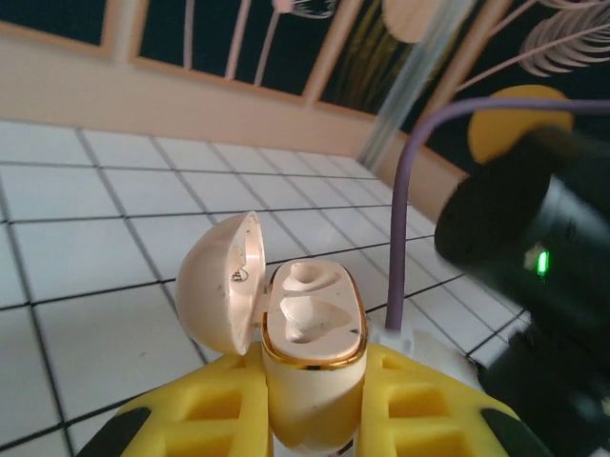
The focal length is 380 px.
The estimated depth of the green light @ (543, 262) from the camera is 5.3 in.
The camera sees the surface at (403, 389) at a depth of 2.7 in.
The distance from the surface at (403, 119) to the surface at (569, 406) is 31.6 in.
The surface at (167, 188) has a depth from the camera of 18.8 in.
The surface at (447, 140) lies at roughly 32.1 in from the camera.
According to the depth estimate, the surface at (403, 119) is 34.7 in from the camera.
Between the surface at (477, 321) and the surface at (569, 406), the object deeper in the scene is the surface at (477, 321).
